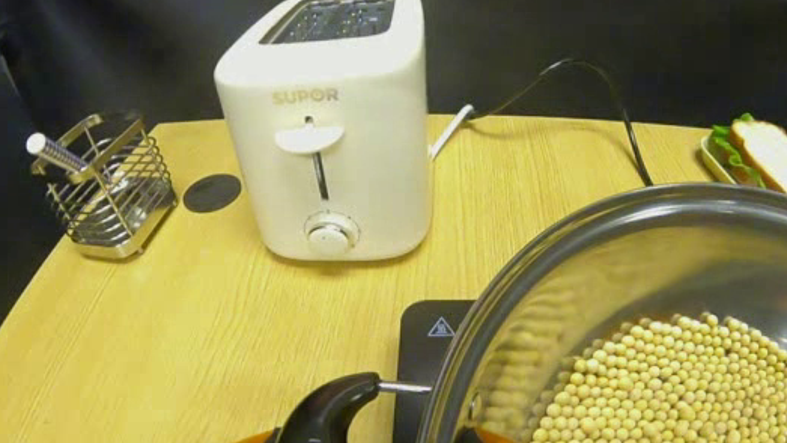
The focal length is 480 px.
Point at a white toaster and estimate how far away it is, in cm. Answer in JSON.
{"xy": [322, 73], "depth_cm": 22.1}
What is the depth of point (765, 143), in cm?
34.9
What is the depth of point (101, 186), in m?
0.280
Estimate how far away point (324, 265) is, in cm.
31.8
